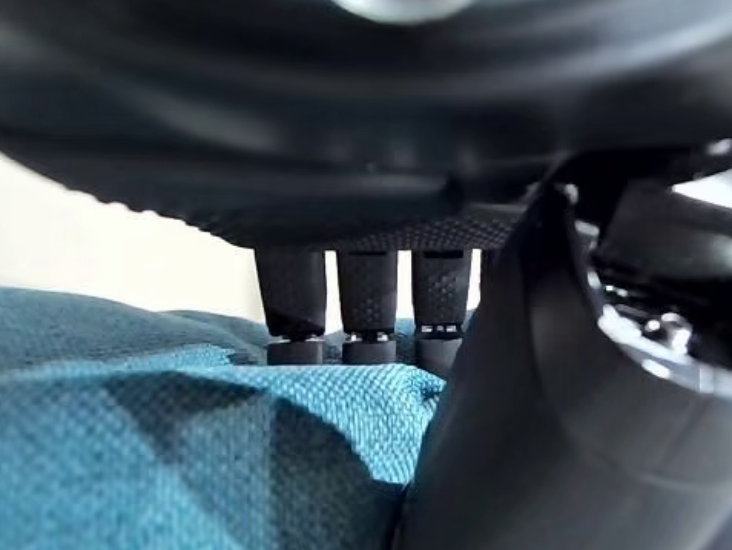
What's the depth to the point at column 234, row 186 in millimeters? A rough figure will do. Close to 67 millimeters.
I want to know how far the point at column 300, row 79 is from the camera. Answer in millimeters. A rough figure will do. The camera is 54 millimeters from the point at column 300, row 79.
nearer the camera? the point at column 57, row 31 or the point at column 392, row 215 The point at column 57, row 31 is the nearer one.
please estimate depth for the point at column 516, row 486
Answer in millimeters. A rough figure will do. I'd estimate 64 millimeters.
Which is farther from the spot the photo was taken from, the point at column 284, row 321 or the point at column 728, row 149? The point at column 284, row 321 is more distant.
